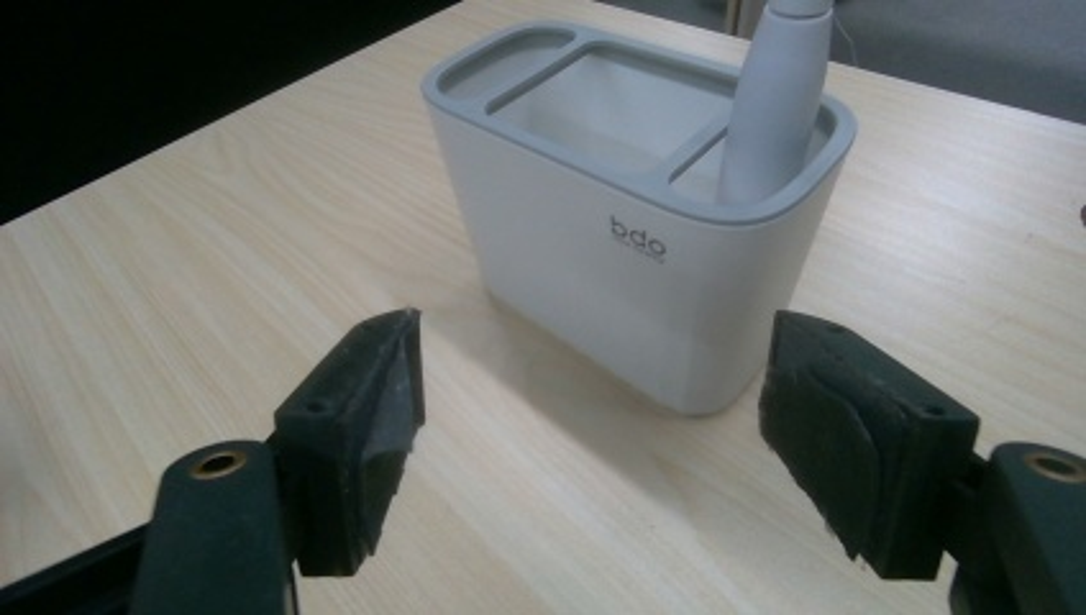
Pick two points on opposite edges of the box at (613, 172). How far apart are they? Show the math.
Physical span: about 12.3 cm
Endpoints: (552, 328), (662, 49)
Apparent span = sqrt((662 - 552)^2 + (328 - 49)^2) = 300 px
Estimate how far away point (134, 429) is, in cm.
26.1
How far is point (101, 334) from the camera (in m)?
0.30
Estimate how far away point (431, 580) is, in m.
0.20
